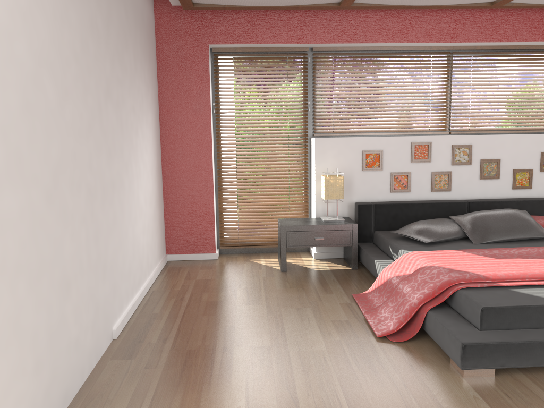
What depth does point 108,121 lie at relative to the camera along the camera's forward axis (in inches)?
114

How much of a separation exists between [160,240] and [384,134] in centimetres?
249

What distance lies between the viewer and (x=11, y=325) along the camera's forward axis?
166 cm

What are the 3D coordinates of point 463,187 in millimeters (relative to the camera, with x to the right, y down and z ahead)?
(1914, -162, 4709)

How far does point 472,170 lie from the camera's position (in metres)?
4.69

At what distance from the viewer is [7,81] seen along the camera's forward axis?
5.50 feet

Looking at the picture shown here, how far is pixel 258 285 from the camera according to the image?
3.90 metres

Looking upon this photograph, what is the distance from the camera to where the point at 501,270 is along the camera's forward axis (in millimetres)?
2912

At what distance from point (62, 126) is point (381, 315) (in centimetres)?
216

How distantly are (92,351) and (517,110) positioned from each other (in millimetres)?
4666

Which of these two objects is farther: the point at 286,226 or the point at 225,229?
the point at 225,229

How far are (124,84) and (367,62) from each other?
8.56 ft

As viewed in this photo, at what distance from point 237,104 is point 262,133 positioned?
14.9 inches

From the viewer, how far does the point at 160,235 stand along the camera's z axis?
4484mm

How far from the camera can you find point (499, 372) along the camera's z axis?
7.83ft

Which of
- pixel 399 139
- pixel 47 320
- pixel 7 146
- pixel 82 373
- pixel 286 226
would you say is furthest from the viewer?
pixel 399 139

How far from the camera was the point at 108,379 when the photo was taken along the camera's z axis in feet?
7.83

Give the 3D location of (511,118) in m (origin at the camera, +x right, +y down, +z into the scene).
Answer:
(2.50, -0.89, 4.92)

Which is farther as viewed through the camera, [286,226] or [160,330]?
[286,226]

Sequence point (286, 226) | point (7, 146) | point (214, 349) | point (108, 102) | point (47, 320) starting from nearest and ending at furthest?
1. point (7, 146)
2. point (47, 320)
3. point (214, 349)
4. point (108, 102)
5. point (286, 226)

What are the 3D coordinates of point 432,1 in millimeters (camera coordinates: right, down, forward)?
(1381, -1741, 4047)

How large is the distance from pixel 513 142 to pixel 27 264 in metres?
4.48

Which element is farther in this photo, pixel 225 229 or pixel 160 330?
pixel 225 229
